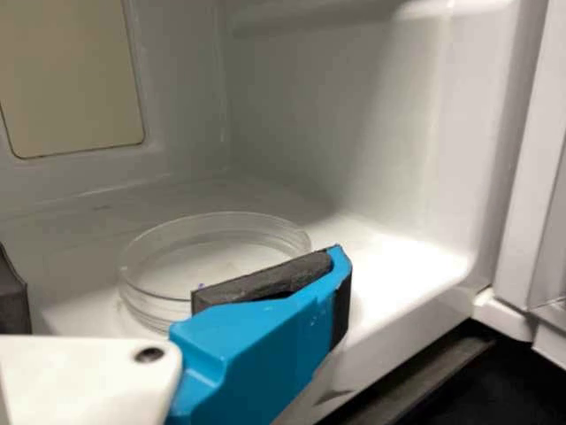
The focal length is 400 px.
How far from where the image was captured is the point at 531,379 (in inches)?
8.91

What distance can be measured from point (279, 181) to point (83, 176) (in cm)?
16.8

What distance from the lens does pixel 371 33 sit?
0.225m

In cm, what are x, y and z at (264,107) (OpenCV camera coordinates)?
(-1.3, -8.5, 33.2)

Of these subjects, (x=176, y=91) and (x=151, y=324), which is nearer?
(x=151, y=324)

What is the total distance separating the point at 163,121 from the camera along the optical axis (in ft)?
1.185

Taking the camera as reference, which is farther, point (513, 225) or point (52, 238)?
point (52, 238)

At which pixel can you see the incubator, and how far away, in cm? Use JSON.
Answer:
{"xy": [372, 142], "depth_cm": 24.2}

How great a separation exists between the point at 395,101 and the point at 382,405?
0.511 ft

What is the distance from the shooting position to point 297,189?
0.320m

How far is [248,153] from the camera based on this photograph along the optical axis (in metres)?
0.368

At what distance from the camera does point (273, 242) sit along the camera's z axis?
24.1 centimetres

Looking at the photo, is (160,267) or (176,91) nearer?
(160,267)

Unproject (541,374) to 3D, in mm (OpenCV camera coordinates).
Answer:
(150, 95, 229)

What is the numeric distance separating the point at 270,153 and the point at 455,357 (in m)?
0.206

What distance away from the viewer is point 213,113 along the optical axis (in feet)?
1.236

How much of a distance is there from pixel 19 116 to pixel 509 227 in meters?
0.341

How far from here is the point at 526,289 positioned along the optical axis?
19.6 centimetres

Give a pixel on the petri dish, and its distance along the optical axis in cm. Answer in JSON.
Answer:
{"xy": [221, 251], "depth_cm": 23.5}
